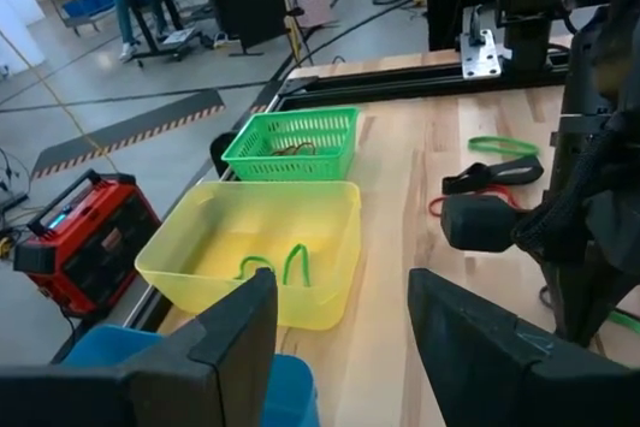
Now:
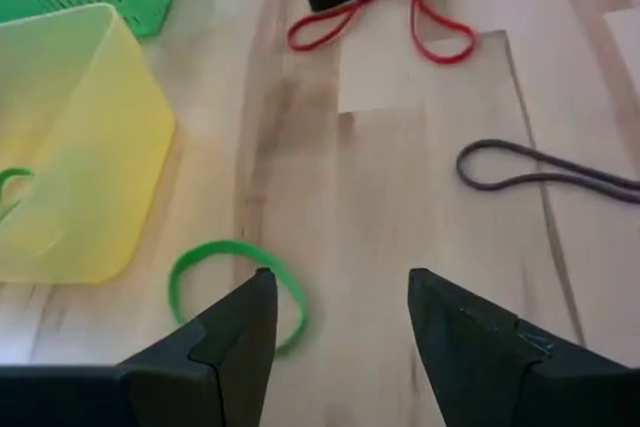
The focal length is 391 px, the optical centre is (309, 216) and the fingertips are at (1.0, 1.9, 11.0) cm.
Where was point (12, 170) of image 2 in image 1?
[252, 256]
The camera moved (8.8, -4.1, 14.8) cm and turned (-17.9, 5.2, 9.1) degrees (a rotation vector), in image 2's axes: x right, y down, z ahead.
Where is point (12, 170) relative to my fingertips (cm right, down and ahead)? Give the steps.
Same point in image 1: (252, 256)
Lens distortion: small
With the camera's turn undone = (252, 256) rotated by (17.9, -5.2, -9.1) degrees = (211, 144)
Disparity in x = 211 − 12 = 199 px
Pixels from centre = 211 − 309 = -98 px
Depth = (focal length × move right − pixels from centre × move ahead) / disparity = (391 × 8.8 − (-98) × 14.8) / 199 = (3440.8 − (-1450.4)) / 199 = 4891.2 / 199 = 24.6 cm
Right of the camera ≈ -18.9 cm
Down from the camera ≈ -3.0 cm
From the fingertips = (right, down, depth) − fingertips = (-18.9, -3.0, 24.6) − (1.0, 1.9, 11.0) = (-19.9, -4.9, 13.6) cm
Between the fingers? no
